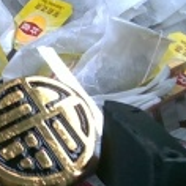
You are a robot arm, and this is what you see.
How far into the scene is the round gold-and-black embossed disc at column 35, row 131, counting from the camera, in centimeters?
Approximately 8.7 cm.

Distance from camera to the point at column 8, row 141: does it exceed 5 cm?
Yes.

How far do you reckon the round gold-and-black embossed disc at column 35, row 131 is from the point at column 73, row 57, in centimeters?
Approximately 6.4 cm.

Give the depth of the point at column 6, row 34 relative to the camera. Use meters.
Approximately 0.155 m.

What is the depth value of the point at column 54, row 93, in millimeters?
Approximately 93 mm.

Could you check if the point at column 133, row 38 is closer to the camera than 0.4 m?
Yes.

